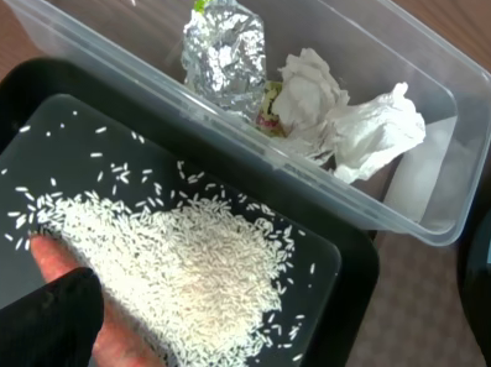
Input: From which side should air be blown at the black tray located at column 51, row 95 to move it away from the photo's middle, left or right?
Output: right
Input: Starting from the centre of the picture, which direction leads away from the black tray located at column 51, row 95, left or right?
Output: right
